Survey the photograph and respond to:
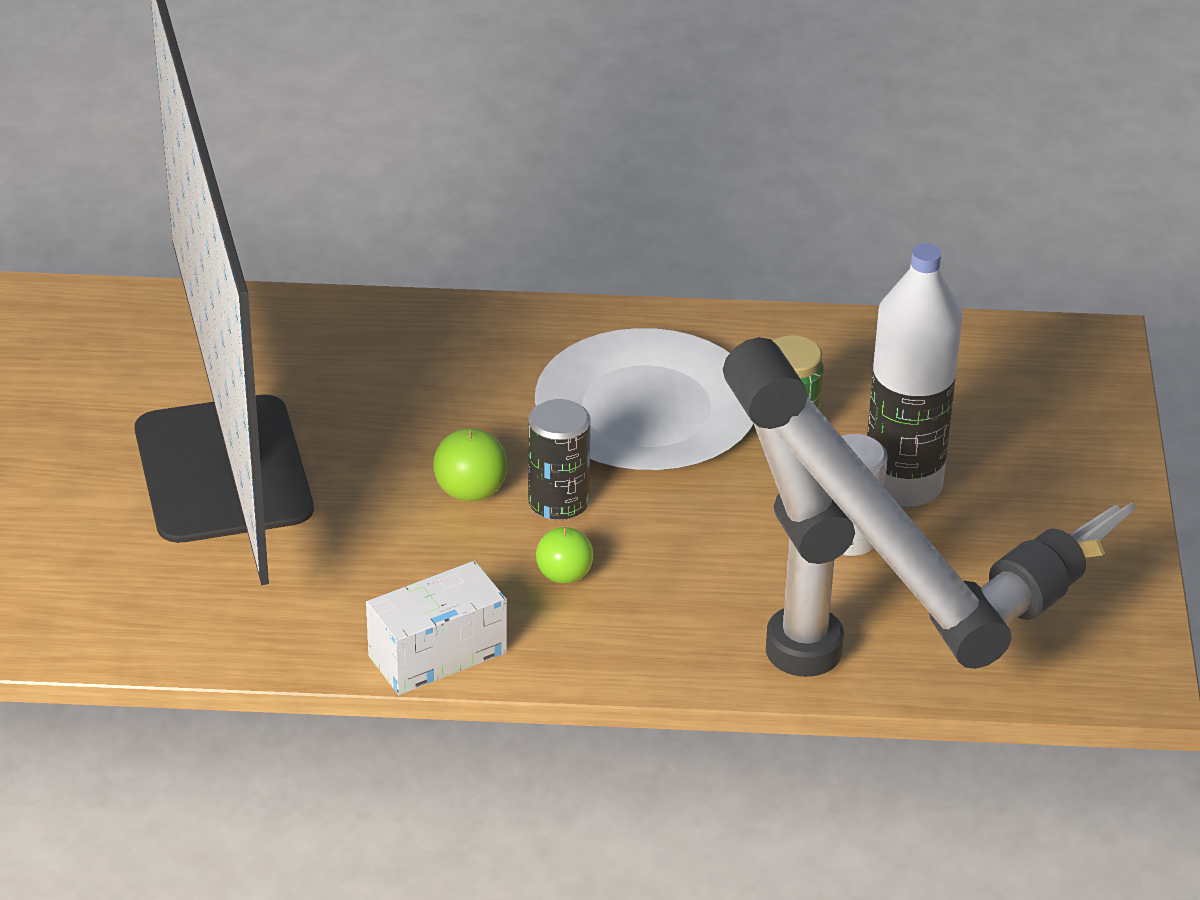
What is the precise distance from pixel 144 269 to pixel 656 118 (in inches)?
36.53

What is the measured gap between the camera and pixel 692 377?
355.0 centimetres

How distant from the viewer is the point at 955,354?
3.28 meters

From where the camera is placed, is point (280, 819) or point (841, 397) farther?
point (280, 819)

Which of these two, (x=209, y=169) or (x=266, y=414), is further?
(x=266, y=414)

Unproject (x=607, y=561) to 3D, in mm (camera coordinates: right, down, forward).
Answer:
(8, 119, 3315)

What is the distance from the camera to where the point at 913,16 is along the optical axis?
5533mm

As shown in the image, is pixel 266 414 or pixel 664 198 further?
pixel 664 198

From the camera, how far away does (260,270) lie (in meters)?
4.93

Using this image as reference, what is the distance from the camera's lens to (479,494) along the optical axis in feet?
11.01

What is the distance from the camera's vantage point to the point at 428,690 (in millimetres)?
3162

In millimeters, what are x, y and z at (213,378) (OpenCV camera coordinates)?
(-410, -76, 3311)

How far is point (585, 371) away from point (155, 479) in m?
0.51

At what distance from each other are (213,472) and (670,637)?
55.1 centimetres

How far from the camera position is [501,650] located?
10.494 ft

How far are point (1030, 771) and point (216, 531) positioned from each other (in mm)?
1300

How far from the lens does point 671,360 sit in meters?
3.57
